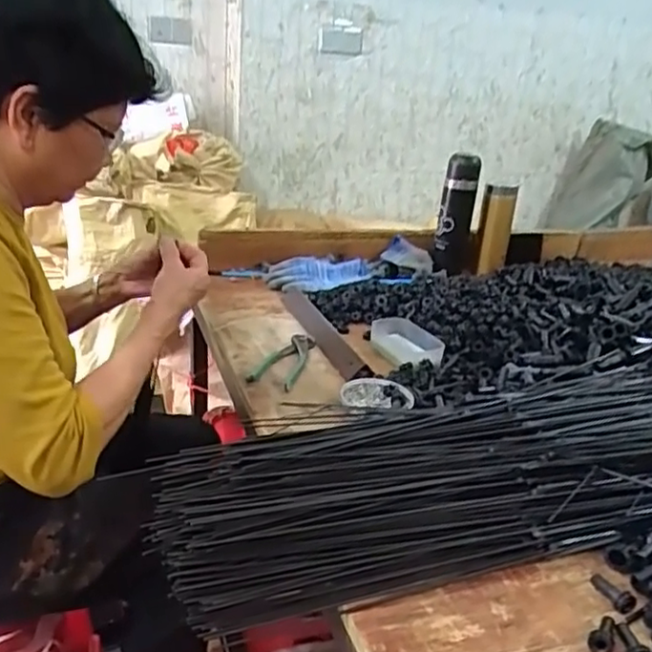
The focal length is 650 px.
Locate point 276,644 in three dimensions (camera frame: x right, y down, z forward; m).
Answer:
(-0.079, 0.512, 1.017)

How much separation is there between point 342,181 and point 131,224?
3.543ft

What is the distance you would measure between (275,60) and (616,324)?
2.043 m

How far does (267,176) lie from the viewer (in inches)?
105.93

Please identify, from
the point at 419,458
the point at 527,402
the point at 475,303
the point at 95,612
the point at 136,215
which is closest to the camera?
the point at 419,458

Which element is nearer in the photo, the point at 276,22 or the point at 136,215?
the point at 136,215

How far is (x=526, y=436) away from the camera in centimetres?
65.6

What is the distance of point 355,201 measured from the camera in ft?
9.157

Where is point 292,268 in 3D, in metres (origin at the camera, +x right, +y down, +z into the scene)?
(-0.061, -0.103, 1.187)

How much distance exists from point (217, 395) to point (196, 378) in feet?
0.345

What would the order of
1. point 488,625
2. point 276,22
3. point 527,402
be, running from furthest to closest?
point 276,22 → point 527,402 → point 488,625

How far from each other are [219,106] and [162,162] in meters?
0.722

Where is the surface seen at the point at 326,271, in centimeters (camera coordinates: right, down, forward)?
(0.1, -9.9, 120.3)

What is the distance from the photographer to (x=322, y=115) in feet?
8.460

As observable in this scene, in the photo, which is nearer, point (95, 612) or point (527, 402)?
point (527, 402)

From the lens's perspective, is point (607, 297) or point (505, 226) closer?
point (607, 297)

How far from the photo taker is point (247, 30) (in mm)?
2526

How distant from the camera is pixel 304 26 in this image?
8.155 feet

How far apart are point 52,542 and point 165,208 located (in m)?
1.571

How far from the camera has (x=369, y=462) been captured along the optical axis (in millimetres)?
610

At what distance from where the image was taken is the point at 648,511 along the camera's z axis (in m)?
0.600

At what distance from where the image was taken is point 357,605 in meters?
0.510

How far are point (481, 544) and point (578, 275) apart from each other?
2.508ft
